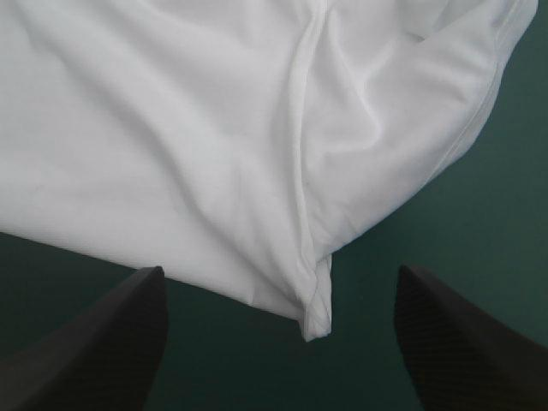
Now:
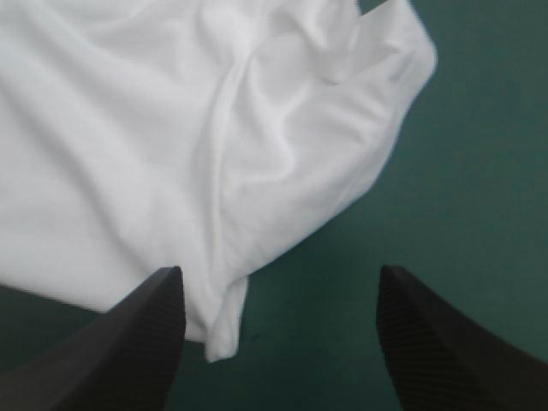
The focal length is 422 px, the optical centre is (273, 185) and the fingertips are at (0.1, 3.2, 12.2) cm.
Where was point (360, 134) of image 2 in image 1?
[461, 91]
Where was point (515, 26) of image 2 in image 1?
out of view
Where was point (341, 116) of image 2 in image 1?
[437, 72]
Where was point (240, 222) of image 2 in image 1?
[326, 195]
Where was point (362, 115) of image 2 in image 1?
[462, 68]
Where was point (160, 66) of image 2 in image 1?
[231, 28]
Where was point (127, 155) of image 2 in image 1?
[202, 126]
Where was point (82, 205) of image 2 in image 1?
[162, 178]
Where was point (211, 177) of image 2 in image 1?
[292, 147]
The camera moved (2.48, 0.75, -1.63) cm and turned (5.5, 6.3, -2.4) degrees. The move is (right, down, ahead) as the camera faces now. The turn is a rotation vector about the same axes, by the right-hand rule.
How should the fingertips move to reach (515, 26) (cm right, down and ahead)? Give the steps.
Same point in image 1: out of view, so can't triangulate
Depth by eye ~ 28.2 cm
Right of the camera ~ 16.0 cm
Down from the camera ~ -10.5 cm
Offset = (right, down, depth) - fingertips = (16.0, -10.5, 28.2) - (0.1, 3.2, 12.2) = (15.9, -13.7, 16.0) cm
Between the fingers? no
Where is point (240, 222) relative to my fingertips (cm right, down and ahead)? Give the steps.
Same point in image 1: (326, 195)
Lens distortion: small
Without the rotation = (326, 195) rotated by (-5.5, -6.3, 2.4) degrees = (278, 237)
Shift in x = 278 - 240 = 38 px
Pixels from centre = 278 - 273 = 5 px
Depth = (focal length * move right - pixels from centre * move ahead) / shift = (422 * 2.48 - 5 * (-1.63)) / 38 = (1046.56 - (-8.15)) / 38 = 1054.71 / 38 = 27.8 cm
Right of the camera = (x - centre x) * depth / focal length = (240 - 273) * 27.8 / 422 = -2.2 cm
Down from the camera = (y - centre y) * depth / focal length = (222 - 185) * 27.8 / 422 = 2.4 cm
Offset = (right, down, depth) - fingertips = (-2.2, 2.4, 27.8) - (0.1, 3.2, 12.2) = (-2.3, -0.8, 15.6) cm
Between the fingers? no
